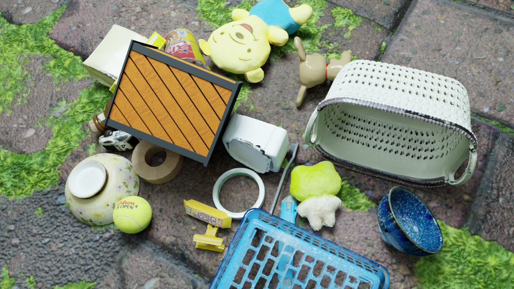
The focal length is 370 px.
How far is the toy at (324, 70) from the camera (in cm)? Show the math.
Opposite edges: (298, 36), (298, 107)
True size ≈ 13.6 cm
Size in the image = 107 - 36 = 71 px
Depth = focal length * true size / size in the image = 370 * 13.6 / 71 = 70.9 cm
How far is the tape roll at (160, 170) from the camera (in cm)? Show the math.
Opposite edges: (132, 153), (179, 172)
True size ≈ 9.7 cm
Size in the image = sqrt((179 - 132)^2 + (172 - 153)^2) = 51 px
Depth = focal length * true size / size in the image = 370 * 9.7 / 51 = 70.4 cm
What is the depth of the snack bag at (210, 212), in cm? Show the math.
Opposite edges: (183, 204), (231, 223)
True size ≈ 9.0 cm
Size in the image = sqrt((231 - 183)^2 + (223 - 204)^2) = 52 px
Depth = focal length * true size / size in the image = 370 * 9.0 / 52 = 64.0 cm
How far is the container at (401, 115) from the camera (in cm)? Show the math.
Opposite edges: (309, 117), (477, 160)
True size ≈ 28.5 cm
Size in the image = sqrt((477 - 309)^2 + (160 - 117)^2) = 173 px
Depth = focal length * true size / size in the image = 370 * 28.5 / 173 = 61.0 cm
